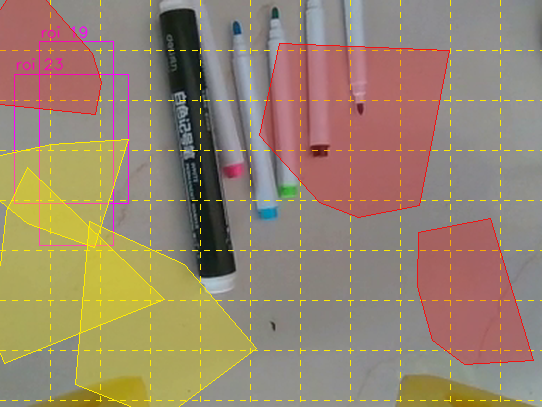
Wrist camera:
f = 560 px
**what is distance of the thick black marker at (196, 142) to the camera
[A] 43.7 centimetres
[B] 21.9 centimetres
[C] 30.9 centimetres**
B

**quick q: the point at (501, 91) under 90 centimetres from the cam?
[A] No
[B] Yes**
B

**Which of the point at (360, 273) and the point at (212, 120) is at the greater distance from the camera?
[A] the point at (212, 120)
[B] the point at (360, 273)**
B

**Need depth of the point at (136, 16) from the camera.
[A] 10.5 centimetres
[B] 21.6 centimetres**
B

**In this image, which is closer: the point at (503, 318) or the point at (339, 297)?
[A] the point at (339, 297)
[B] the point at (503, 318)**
A

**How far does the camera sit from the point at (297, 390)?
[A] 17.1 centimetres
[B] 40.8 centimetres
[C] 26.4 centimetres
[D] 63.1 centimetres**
C

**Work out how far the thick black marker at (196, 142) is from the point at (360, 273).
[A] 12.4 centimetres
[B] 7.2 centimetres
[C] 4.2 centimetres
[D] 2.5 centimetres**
A

